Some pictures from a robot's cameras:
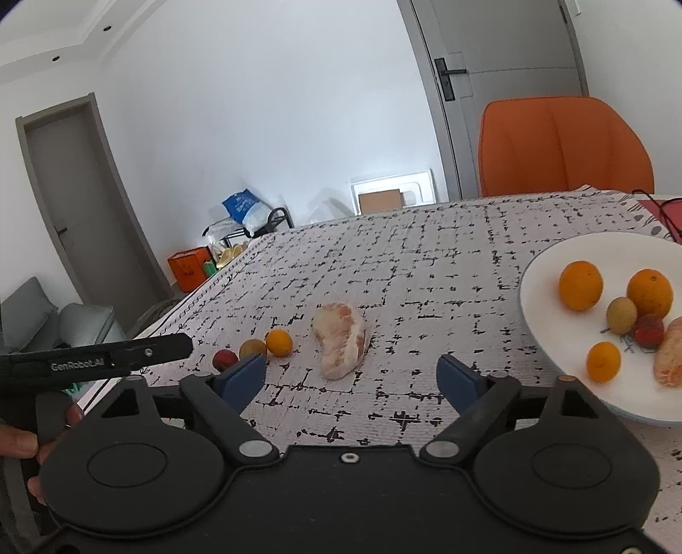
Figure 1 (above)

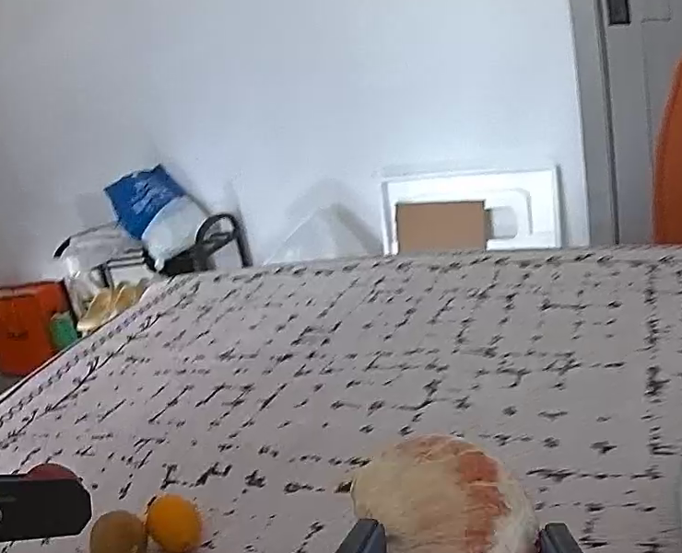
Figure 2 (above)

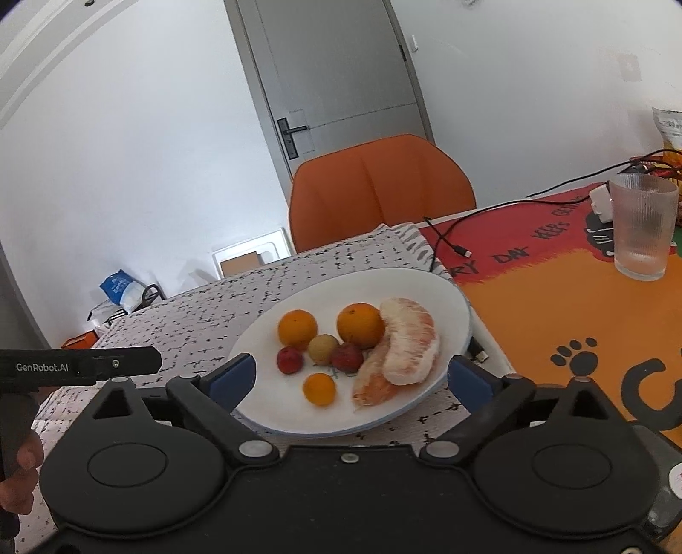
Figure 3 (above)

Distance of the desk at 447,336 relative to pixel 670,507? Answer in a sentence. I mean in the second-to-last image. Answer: The segment joining pixel 670,507 and the desk at 447,336 has a length of 0.19 m.
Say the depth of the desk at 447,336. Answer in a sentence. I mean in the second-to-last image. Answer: The desk at 447,336 appears at a camera distance of 0.41 m.
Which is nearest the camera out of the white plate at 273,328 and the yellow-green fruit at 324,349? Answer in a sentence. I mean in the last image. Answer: Between the white plate at 273,328 and the yellow-green fruit at 324,349, the one more in the foreground is the yellow-green fruit.
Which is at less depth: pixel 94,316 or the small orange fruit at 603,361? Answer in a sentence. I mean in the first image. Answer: Looking at pixel 94,316 and the small orange fruit at 603,361, what sits nearer the lens is the small orange fruit at 603,361.
